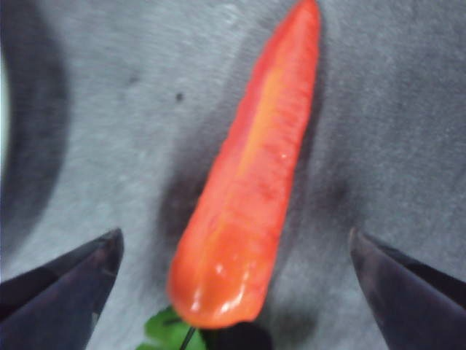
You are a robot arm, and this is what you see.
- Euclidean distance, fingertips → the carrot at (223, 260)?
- 0.8 in
